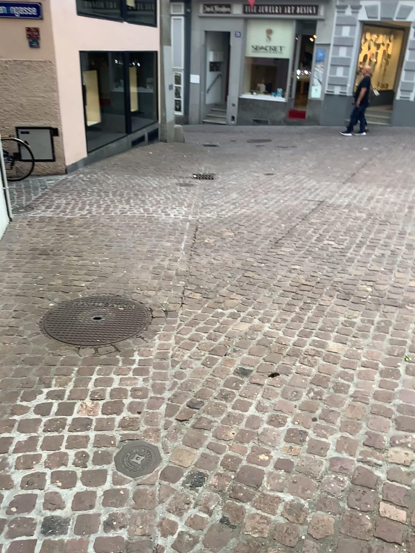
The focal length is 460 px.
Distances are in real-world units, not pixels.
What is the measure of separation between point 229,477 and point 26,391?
1.16 m

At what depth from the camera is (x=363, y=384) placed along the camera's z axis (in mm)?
2377

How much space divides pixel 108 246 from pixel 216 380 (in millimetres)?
2433

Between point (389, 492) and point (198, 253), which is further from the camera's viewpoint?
point (198, 253)

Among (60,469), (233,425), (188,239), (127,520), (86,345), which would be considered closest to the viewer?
(127,520)

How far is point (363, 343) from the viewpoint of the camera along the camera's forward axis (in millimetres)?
2750

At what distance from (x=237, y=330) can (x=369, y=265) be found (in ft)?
5.15

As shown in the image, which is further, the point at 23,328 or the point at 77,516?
the point at 23,328

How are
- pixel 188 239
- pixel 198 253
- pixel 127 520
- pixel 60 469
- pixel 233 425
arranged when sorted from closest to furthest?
pixel 127 520 < pixel 60 469 < pixel 233 425 < pixel 198 253 < pixel 188 239

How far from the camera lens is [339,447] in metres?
1.97

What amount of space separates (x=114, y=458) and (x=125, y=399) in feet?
1.31

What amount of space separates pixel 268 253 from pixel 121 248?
1.42 metres

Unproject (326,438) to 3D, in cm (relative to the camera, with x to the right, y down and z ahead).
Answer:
(53, 74, 202)

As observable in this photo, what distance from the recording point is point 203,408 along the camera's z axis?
2.28 metres

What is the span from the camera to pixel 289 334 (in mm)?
2904

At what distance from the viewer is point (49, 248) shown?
4.43 meters

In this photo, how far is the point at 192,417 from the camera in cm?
222

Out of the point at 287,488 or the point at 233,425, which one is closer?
the point at 287,488

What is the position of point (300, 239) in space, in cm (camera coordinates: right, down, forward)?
(95, -31, 466)

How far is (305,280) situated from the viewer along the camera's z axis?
12.1 feet

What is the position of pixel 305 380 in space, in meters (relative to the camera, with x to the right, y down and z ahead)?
(0.52, 0.58, 2.45)

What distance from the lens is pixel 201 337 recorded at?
2.94 metres

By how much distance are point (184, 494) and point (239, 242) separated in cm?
313
